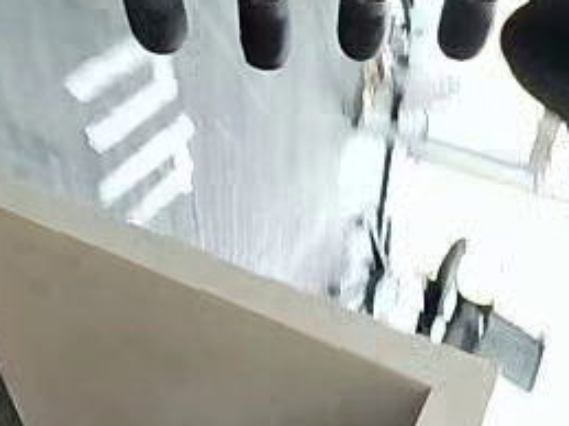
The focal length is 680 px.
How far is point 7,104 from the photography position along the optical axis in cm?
94.0

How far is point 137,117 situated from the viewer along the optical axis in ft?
3.814

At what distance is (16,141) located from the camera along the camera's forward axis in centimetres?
97.2

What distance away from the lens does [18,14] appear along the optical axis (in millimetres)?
898

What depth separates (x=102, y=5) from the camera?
39.64 inches

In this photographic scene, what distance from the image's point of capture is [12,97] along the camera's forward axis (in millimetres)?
942
